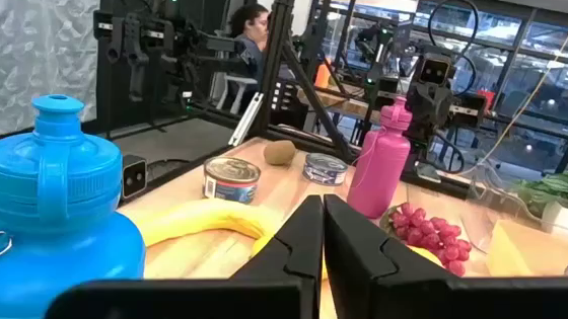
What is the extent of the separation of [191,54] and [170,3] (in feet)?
0.431

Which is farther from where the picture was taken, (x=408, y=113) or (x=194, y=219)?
(x=408, y=113)

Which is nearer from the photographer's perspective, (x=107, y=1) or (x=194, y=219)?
(x=194, y=219)

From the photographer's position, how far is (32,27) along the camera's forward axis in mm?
1898

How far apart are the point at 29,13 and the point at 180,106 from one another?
1.626 m

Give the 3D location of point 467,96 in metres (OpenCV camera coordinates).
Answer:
(0.314, -0.108, 0.550)

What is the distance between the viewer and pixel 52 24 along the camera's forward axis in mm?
1984

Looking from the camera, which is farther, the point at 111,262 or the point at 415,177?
the point at 415,177

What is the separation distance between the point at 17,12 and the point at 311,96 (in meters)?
1.943

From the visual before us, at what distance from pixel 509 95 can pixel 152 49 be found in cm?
421.6

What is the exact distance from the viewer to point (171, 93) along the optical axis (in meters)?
0.897

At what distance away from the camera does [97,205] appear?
0.474 feet

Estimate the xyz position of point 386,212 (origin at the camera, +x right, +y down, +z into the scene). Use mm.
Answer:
(162, 83, 514)

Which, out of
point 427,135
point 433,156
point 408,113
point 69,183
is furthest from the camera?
point 433,156

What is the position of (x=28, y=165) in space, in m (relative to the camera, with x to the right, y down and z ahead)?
(-0.101, 0.002, 0.134)

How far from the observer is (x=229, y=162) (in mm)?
517

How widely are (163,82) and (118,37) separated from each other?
0.155m

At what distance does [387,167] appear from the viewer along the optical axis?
1.653 feet

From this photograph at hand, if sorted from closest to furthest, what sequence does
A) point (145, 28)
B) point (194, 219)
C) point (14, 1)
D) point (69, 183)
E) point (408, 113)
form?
point (69, 183) → point (194, 219) → point (408, 113) → point (145, 28) → point (14, 1)

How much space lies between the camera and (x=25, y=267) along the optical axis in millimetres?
137

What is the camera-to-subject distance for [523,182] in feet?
2.090

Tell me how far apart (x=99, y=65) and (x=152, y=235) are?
8.120ft

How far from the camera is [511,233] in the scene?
1.521 ft
